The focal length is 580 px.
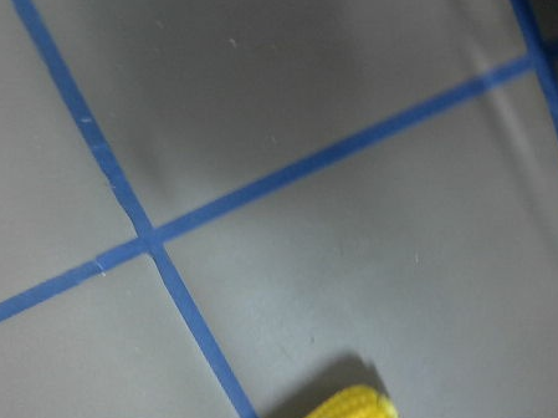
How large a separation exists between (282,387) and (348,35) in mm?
210

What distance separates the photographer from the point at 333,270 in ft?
1.119

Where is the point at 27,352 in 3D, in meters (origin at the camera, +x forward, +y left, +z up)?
(0.332, 0.146, -0.083)

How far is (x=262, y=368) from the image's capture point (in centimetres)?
34.7

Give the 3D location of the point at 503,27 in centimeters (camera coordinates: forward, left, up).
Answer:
(32.6, -12.6, 10.1)

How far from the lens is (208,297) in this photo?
33.6 cm

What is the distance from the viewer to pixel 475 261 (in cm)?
34.9

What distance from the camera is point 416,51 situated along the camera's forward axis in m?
0.323

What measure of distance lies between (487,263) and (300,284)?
0.379 ft

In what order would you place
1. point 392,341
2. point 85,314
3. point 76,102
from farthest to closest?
point 392,341
point 85,314
point 76,102

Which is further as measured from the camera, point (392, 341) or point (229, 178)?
point (392, 341)

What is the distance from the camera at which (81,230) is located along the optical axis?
0.323 meters

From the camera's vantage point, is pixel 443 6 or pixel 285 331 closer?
pixel 443 6

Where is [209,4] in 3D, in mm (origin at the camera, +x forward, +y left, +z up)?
(309, 37, 108)

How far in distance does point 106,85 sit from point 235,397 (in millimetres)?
196

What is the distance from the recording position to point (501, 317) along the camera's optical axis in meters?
0.357

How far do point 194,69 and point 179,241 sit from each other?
96 millimetres

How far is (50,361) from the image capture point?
1.096ft

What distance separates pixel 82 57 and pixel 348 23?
14.3 centimetres

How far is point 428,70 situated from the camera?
1.069 ft

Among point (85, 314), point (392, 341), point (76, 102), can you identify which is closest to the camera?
point (76, 102)

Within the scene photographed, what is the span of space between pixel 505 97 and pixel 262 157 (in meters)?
0.143

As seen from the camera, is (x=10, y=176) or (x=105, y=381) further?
(x=105, y=381)
